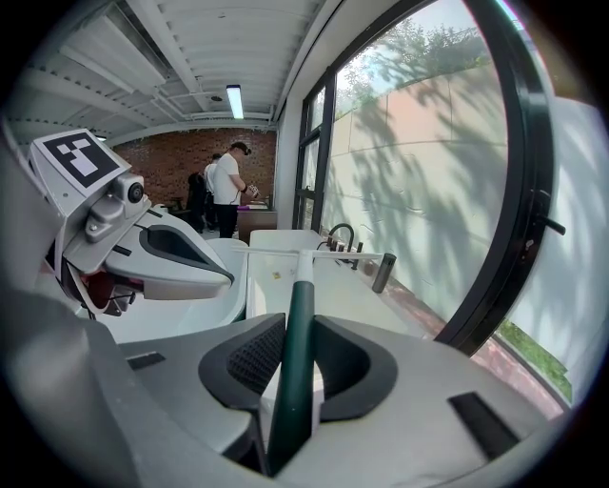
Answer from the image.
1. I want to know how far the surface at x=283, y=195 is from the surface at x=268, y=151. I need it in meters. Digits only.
1.88
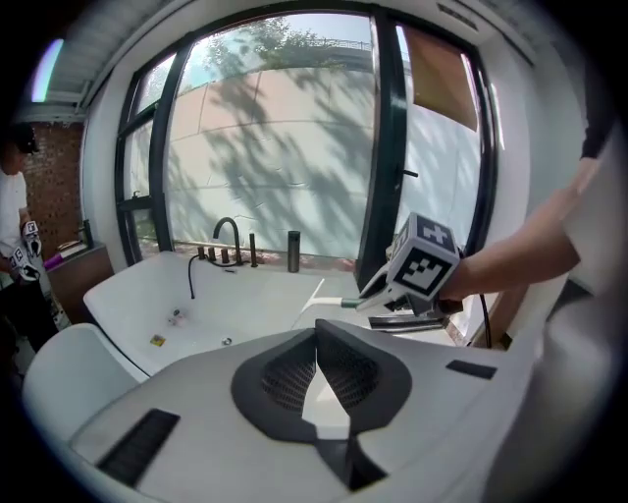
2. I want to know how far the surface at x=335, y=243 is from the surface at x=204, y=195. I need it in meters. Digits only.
0.95
